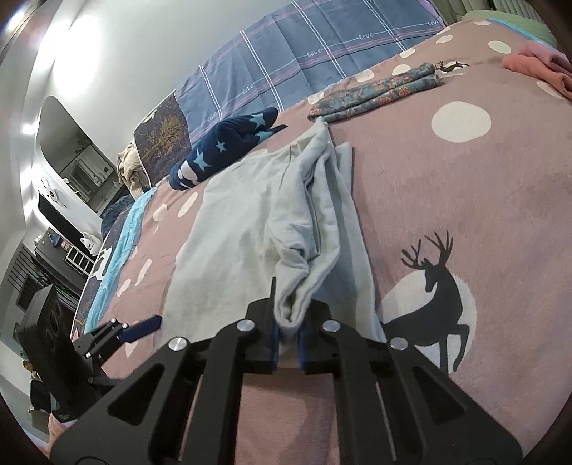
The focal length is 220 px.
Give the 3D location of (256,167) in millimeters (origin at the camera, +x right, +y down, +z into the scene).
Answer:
(-44, -86, 309)

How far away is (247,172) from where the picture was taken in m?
0.314

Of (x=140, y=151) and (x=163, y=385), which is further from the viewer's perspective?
(x=140, y=151)

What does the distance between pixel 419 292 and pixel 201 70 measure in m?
1.345

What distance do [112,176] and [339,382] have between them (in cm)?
445.1

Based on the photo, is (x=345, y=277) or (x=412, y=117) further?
(x=412, y=117)

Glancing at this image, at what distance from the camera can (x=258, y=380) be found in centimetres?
12.6

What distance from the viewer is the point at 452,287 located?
98 millimetres

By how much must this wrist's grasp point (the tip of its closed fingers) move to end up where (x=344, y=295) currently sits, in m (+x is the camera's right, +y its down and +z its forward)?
(0.035, 0.006, 0.000)

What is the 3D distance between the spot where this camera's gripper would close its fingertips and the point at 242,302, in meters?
0.049

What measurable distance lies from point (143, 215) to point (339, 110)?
0.812 metres

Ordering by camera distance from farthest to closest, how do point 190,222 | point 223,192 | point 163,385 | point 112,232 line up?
1. point 112,232
2. point 190,222
3. point 223,192
4. point 163,385

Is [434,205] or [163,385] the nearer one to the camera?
[163,385]

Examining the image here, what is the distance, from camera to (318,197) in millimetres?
172

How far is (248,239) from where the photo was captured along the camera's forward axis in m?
0.200

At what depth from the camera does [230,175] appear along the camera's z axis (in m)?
0.332

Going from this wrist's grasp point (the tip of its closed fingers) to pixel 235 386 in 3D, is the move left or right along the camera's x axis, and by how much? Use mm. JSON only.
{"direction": "left", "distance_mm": 17}

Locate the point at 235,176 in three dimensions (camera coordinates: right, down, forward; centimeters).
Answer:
(-7.9, -7.6, 32.3)

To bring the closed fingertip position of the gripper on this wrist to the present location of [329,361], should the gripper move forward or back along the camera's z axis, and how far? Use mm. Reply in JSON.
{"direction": "back", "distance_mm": 59}

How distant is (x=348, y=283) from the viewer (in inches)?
5.23

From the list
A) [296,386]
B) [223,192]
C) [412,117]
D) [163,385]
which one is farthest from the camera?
[223,192]

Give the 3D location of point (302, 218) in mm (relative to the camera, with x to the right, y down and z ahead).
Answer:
(12, -6, 157)

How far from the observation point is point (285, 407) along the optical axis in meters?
0.103

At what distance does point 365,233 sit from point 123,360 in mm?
402

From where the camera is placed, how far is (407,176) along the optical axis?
161 millimetres

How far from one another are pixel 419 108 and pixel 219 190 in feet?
0.971

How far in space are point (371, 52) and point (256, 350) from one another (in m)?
1.021
